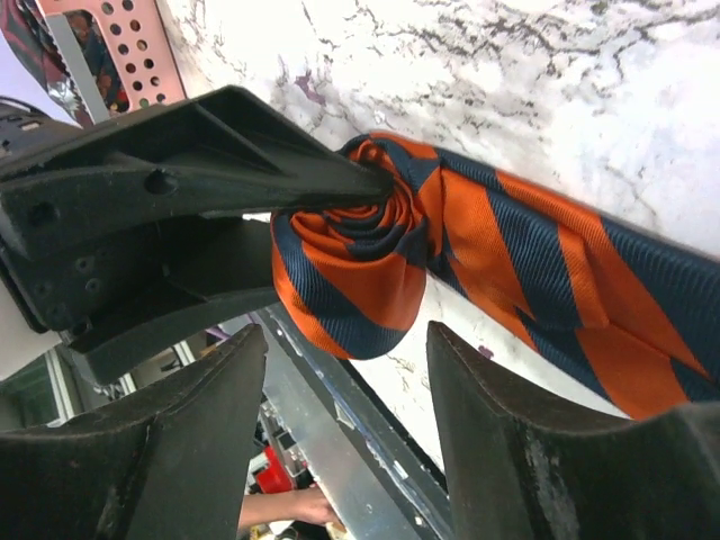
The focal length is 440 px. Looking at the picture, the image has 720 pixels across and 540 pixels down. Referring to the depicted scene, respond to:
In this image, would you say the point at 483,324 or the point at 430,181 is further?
the point at 483,324

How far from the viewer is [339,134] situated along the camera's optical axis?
0.21 meters

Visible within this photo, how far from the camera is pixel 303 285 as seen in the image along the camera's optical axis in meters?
0.14

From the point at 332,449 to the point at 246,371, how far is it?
0.48 meters

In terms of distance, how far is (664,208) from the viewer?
100 mm

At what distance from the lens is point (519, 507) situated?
0.209 feet

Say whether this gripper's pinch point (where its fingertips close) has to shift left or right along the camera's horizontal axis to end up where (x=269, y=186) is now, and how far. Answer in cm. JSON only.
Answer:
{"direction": "left", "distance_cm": 2.5}

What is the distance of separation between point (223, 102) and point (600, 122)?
0.443 ft

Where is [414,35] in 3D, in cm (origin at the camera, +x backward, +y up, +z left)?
(-14.0, 7.6, -1.6)

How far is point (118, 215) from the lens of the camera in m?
0.14

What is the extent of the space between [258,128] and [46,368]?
11.115ft

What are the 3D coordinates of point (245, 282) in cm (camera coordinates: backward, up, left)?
(-18.0, -0.4, 4.8)

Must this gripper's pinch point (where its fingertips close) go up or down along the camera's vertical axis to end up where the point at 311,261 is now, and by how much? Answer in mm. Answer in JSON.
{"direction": "up", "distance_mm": 23}

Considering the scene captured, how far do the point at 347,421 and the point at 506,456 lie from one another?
0.39 meters

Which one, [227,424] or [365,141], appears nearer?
[227,424]

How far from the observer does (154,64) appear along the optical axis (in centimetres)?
38.3

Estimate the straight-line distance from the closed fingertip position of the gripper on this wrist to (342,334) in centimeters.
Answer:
0.4

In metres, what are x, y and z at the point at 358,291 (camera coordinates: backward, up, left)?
(-0.143, -0.006, 0.002)

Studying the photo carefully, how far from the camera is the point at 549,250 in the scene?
0.12 m

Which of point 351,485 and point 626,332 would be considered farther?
point 351,485

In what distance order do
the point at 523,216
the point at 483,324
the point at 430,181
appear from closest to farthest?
the point at 523,216 < the point at 430,181 < the point at 483,324

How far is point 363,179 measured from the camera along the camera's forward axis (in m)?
0.16

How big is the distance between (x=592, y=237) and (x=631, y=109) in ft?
0.10

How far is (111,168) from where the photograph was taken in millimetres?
129

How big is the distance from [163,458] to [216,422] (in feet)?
0.08

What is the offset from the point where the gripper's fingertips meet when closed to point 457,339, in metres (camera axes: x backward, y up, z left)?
(0.027, 0.001, -0.032)

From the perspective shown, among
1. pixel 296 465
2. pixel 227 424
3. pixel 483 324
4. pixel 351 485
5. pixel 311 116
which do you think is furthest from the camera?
pixel 296 465
